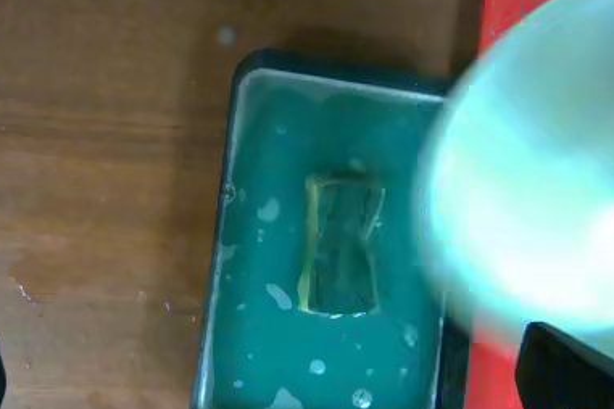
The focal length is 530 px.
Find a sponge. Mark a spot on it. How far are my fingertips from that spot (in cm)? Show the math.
Where the fingertips would meet: at (260, 355), depth ≈ 9.5 cm
Sponge: at (342, 248), depth ≈ 36.8 cm
Forward = object depth - fingertip depth = 36.8 - 9.5 = 27.3 cm
Right of the fingertips ≈ 5.5 cm
Down from the fingertips ≈ 2.2 cm
Total distance = √(forward² + right² + down²) = √(27.3² + 5.5² + 2.2²) = 27.9 cm
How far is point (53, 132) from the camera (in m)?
0.367
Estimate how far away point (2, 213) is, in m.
0.359
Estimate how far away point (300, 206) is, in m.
0.382
